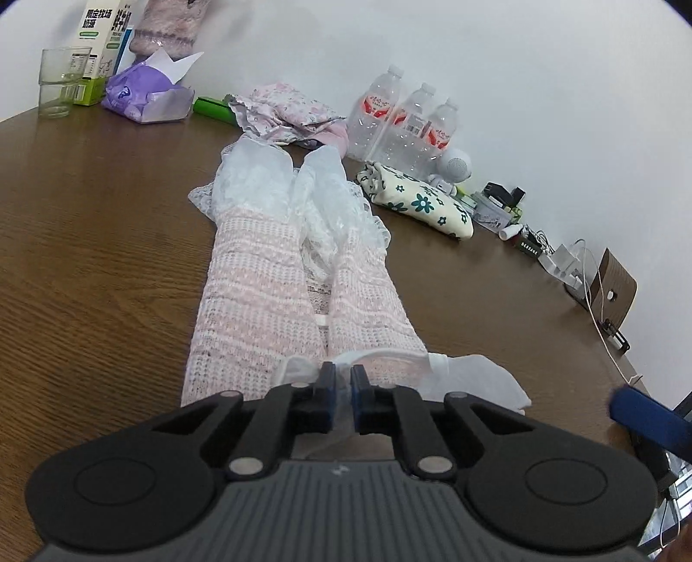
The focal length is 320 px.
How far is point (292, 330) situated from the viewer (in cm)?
16.7

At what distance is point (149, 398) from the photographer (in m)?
0.121

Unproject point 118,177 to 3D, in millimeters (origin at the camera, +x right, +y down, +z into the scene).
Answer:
(-209, -108, 231)

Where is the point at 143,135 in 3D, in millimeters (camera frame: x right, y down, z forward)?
(-259, -204, 321)

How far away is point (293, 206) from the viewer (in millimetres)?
262

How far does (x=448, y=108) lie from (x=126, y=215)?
671 millimetres

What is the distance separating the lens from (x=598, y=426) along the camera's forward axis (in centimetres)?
28.8

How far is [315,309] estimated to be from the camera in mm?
197

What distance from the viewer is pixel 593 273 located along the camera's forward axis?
81.1 cm

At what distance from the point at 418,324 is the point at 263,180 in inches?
7.25

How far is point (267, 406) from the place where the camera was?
0.086m

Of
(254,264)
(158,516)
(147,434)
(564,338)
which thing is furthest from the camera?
(564,338)

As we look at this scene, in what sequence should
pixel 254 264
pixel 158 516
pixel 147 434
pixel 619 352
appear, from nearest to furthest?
pixel 158 516, pixel 147 434, pixel 254 264, pixel 619 352

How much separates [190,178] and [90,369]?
0.235 meters

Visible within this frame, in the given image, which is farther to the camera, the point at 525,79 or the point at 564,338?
the point at 525,79

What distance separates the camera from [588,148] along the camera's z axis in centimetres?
69.3

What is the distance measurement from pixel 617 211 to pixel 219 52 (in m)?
1.302

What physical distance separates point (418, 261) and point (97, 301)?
32.3 cm

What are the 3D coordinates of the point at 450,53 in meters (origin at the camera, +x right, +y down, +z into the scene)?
(0.233, -0.535, 0.546)

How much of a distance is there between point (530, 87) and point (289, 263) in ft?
2.654

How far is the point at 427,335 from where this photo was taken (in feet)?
0.861

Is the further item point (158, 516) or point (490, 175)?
point (490, 175)
